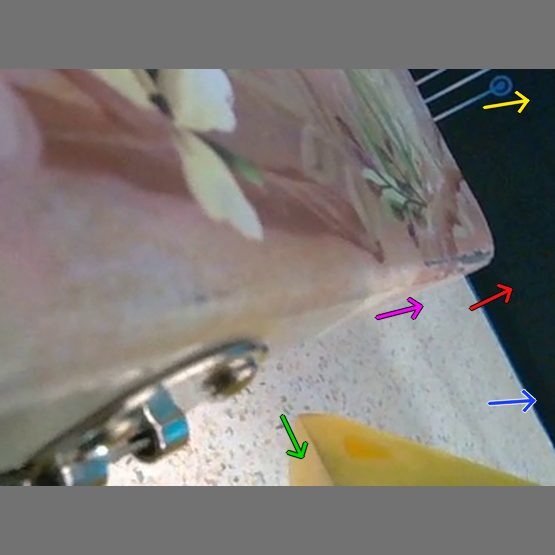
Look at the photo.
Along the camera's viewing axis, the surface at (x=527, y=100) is 586 mm out.
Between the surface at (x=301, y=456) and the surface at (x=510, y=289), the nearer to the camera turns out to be the surface at (x=301, y=456).
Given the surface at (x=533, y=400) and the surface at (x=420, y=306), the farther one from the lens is the surface at (x=533, y=400).
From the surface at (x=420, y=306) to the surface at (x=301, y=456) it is 335 mm.
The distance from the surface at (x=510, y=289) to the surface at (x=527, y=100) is 165 mm.
